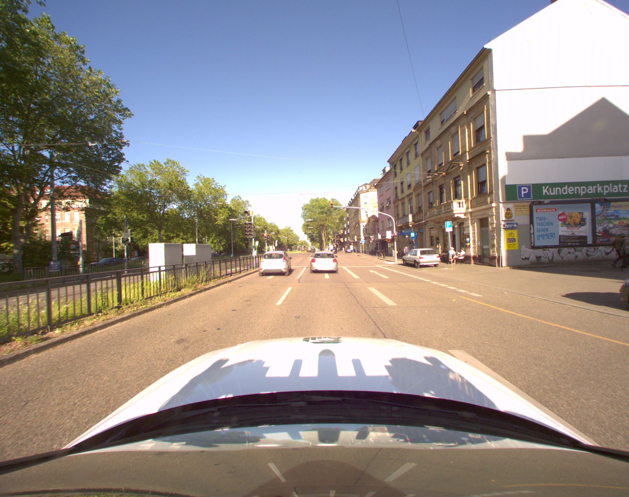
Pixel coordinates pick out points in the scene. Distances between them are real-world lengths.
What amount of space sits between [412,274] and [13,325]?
48.6 ft

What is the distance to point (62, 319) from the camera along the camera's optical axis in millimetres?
4555

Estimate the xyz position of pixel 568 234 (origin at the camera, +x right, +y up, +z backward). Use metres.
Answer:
(15.67, 0.80, -14.78)

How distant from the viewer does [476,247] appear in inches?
681

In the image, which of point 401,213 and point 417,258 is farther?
point 401,213

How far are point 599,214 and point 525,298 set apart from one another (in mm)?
13821

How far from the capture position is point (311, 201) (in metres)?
76.7

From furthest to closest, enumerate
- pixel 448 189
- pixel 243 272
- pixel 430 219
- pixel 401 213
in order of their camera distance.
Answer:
pixel 401 213 > pixel 430 219 > pixel 448 189 > pixel 243 272

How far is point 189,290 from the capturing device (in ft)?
26.2

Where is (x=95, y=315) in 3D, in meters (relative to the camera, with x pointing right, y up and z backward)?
(-4.65, -1.41, -4.91)

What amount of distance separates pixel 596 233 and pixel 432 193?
11462mm

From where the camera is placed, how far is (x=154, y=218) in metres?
41.9

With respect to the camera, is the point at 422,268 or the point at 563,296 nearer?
the point at 563,296

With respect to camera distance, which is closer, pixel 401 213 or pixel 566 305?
pixel 566 305

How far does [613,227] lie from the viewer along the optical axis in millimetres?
14820

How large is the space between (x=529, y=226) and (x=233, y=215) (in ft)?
195

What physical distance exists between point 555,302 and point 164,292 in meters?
11.5

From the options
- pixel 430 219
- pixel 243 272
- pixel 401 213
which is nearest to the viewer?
pixel 243 272

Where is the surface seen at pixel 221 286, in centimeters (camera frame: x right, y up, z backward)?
(-397, -159, -958)

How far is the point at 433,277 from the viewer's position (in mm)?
12533

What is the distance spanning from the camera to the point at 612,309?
5868 millimetres

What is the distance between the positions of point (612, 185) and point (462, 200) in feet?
26.9

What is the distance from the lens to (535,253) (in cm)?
1482
